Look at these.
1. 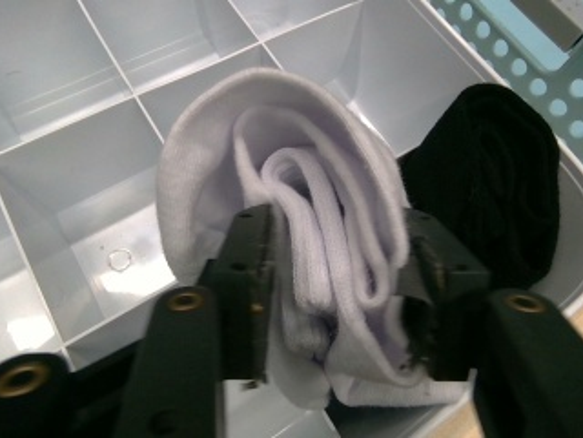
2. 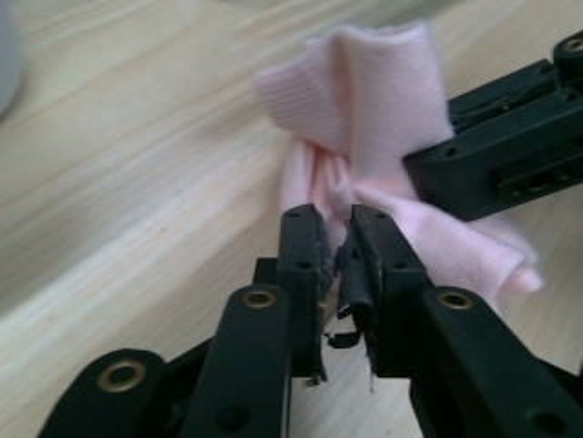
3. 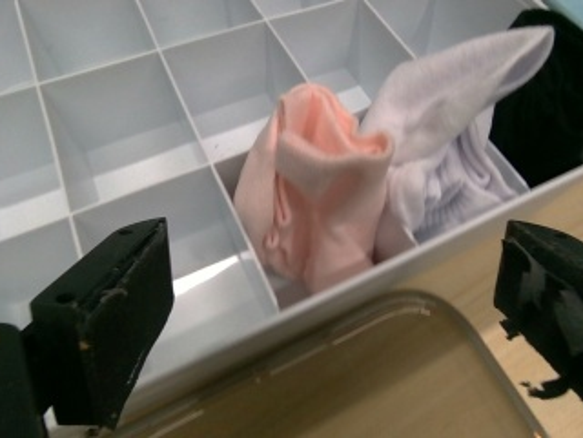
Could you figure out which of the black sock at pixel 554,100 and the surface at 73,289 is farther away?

black sock at pixel 554,100

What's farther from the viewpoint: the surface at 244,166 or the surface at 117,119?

surface at 117,119

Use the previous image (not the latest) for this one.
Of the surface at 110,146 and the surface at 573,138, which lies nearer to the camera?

surface at 573,138

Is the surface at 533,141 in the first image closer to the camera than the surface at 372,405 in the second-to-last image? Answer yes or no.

no

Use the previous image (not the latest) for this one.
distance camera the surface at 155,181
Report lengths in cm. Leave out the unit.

11.3

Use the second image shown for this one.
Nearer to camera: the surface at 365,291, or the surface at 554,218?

surface at 365,291

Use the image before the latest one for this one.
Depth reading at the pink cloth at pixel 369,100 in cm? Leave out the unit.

9.0

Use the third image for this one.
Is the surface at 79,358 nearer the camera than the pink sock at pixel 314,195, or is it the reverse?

surface at 79,358

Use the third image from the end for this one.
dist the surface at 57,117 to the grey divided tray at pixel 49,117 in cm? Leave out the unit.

0.4

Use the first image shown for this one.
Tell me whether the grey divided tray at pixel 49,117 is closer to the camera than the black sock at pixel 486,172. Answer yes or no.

no

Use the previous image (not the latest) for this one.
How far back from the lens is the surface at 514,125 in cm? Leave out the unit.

8.8

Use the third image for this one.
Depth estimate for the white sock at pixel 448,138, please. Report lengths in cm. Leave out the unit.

15.5

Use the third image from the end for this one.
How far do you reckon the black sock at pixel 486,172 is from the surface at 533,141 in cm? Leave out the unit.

1.9

